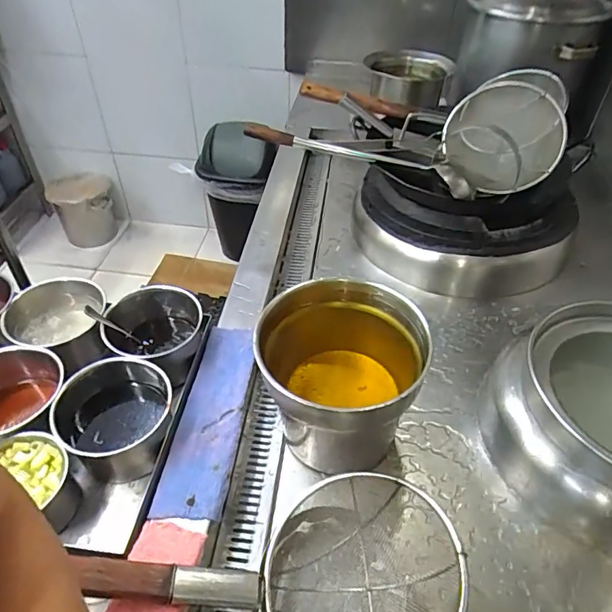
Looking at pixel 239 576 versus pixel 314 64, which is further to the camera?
pixel 314 64

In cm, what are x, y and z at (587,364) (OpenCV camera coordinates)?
(46.3, 9.7, 78.5)

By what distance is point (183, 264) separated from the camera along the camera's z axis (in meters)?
2.157

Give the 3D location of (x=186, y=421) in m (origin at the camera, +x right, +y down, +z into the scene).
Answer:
(-0.178, 0.173, 0.710)

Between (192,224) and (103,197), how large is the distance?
1.263 ft

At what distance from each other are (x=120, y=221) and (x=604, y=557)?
2.162 metres

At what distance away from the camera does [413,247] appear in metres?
1.014

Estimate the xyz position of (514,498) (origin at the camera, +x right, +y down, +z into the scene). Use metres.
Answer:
(0.308, 0.284, 0.703)

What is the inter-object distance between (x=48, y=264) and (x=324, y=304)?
1.751 m

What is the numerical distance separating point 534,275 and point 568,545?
1.875 feet

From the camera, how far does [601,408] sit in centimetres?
75.1

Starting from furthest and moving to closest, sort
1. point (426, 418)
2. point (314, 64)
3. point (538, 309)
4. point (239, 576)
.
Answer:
point (314, 64) > point (538, 309) > point (426, 418) > point (239, 576)

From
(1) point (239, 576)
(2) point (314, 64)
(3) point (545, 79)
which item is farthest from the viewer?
(2) point (314, 64)

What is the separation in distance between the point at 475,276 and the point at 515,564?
0.569m

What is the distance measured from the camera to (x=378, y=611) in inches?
23.14

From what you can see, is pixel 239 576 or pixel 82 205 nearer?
pixel 239 576

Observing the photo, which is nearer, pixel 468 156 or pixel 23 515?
pixel 23 515

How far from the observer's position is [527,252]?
101.7 centimetres

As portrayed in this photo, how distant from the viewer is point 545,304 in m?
1.079

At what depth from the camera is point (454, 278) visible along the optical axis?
1.022 metres

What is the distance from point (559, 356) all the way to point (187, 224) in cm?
169.3

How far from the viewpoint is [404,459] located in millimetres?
746

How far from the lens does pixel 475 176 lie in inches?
44.40
